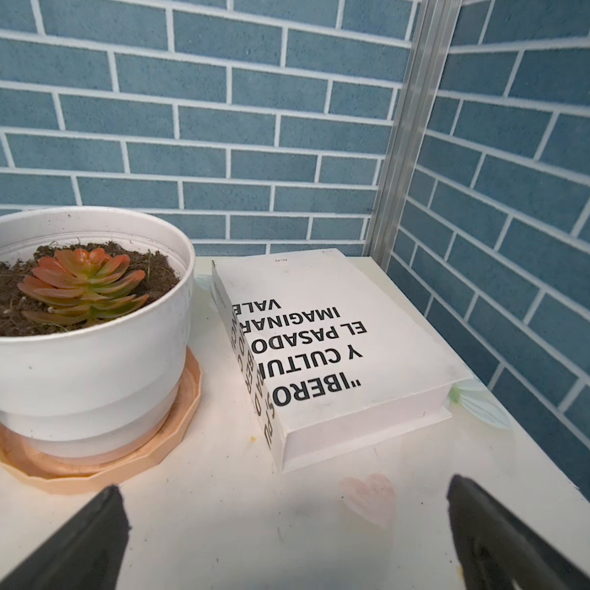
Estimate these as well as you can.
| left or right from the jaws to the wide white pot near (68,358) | Left. |
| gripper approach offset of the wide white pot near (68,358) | 5.7 cm. |
